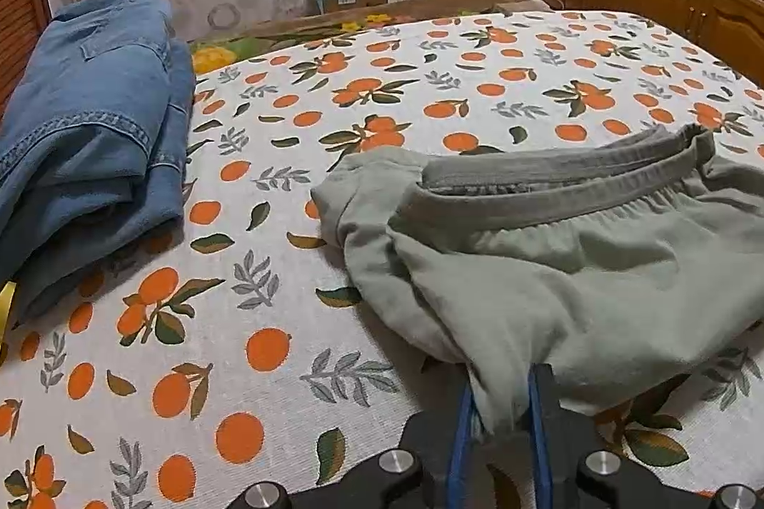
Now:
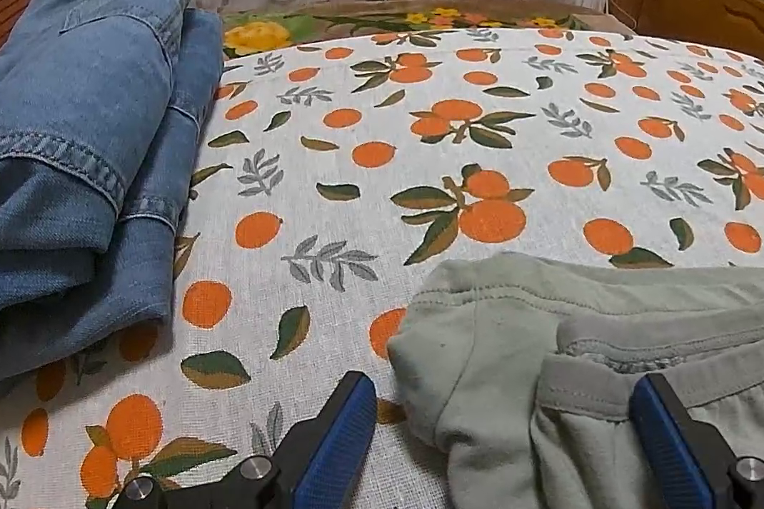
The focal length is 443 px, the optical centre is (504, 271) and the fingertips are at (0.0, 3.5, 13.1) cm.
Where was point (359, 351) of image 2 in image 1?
[299, 217]
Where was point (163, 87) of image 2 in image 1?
[167, 88]
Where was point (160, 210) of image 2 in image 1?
[172, 161]
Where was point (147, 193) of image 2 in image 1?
[163, 151]
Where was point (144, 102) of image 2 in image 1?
[158, 95]
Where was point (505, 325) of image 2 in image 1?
[378, 176]
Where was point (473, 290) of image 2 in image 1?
[361, 166]
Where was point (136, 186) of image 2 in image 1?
[155, 147]
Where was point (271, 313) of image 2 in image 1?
[246, 208]
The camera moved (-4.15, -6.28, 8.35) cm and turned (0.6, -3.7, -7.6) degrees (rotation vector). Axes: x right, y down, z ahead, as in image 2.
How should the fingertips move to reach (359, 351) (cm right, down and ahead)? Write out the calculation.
In image 1: (299, 217)
Lens distortion: too large to triangulate
Depth: about 13.1 cm
Right of the camera: about -4.5 cm
Down from the camera: about 2.5 cm
From the fingertips = (right, down, depth) - fingertips = (-4.5, 2.5, 13.1) - (0.0, 3.5, 13.1) = (-4.5, -1.0, 0.0) cm
Between the fingers? maybe
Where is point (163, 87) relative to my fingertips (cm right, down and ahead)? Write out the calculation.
In image 1: (167, 88)
Lens distortion: too large to triangulate
Depth: about 13.1 cm
Right of the camera: about -14.1 cm
Down from the camera: about -7.6 cm
From the fingertips = (right, down, depth) - fingertips = (-14.1, -7.6, 13.1) - (0.0, 3.5, 13.1) = (-14.1, -11.1, 0.0) cm
Between the fingers? no
